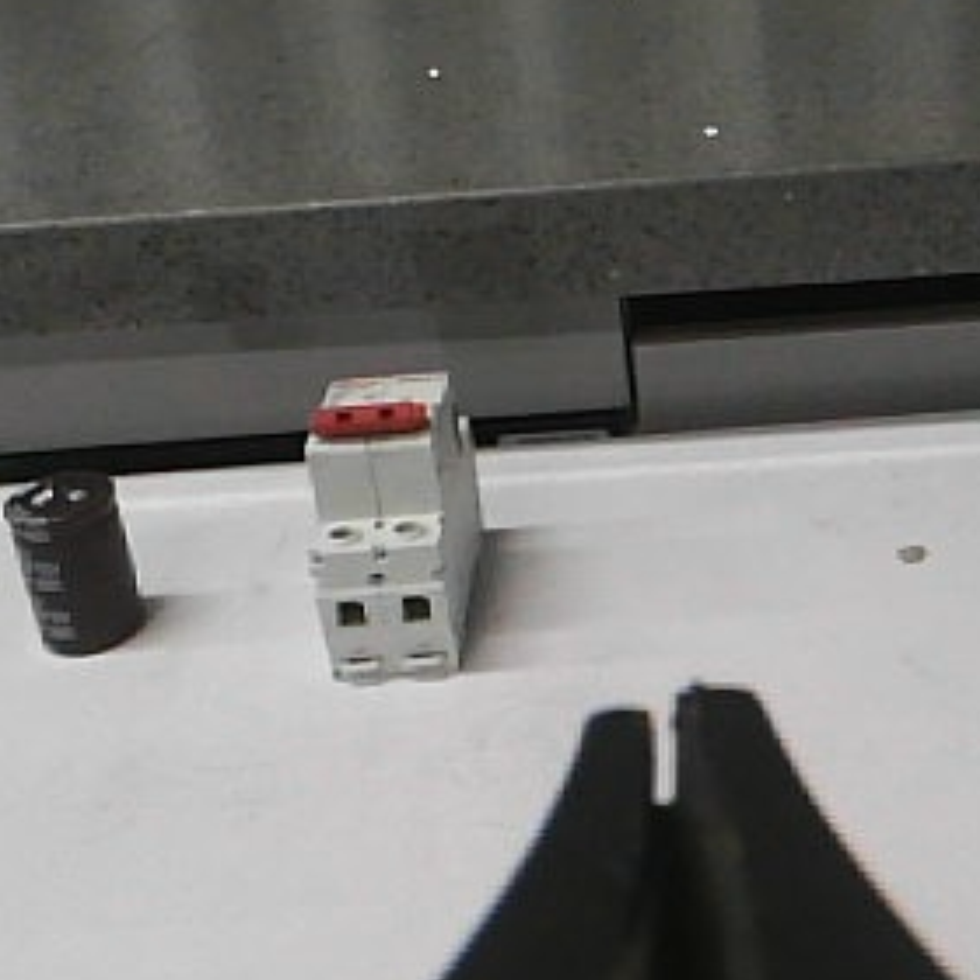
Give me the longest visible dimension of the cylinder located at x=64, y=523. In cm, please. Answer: 5.0 cm
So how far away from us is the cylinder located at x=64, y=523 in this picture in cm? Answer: 48.3 cm
